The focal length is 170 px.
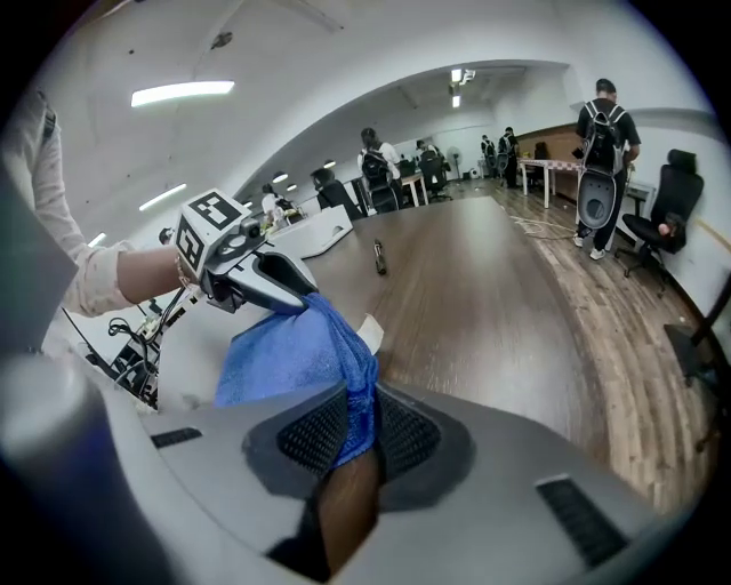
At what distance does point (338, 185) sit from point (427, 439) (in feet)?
5.41

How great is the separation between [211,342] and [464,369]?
1.319 feet

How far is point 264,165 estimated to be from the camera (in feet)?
8.96

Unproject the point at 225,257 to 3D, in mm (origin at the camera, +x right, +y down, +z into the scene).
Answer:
(-160, -46, 164)

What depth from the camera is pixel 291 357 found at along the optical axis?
142 millimetres

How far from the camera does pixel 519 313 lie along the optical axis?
11.6 cm

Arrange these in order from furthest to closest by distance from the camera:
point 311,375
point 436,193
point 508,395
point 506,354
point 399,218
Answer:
1. point 436,193
2. point 399,218
3. point 311,375
4. point 506,354
5. point 508,395

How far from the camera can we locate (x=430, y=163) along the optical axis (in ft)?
9.32

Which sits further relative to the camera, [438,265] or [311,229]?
[311,229]

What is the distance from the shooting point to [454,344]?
0.399 feet

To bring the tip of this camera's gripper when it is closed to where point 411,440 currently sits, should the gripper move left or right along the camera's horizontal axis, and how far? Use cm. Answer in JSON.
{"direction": "right", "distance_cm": 2.9}

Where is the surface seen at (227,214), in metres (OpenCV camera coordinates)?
(-0.167, -0.101, 0.165)

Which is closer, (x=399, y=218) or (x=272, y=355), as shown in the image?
(x=272, y=355)

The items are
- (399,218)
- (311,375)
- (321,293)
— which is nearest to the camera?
(311,375)

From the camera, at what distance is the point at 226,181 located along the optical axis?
312.6 centimetres

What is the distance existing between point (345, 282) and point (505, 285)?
20.7 centimetres

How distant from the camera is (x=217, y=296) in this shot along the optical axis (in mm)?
176

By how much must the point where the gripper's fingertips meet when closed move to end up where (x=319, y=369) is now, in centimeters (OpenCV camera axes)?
(-2.9, 0.4, 2.2)

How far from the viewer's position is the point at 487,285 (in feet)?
0.51

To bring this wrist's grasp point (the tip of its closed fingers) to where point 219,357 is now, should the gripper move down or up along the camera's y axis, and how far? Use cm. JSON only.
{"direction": "down", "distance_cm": 4.1}

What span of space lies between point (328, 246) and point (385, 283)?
0.28 metres

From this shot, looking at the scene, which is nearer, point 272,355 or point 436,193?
point 272,355

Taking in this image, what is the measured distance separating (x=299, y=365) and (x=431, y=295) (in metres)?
0.14

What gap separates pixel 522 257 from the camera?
0.541 feet

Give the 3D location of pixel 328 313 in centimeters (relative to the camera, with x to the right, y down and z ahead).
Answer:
(-3.7, 1.6, 17.1)

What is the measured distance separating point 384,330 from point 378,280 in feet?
0.31

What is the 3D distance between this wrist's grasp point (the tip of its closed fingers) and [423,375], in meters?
0.05
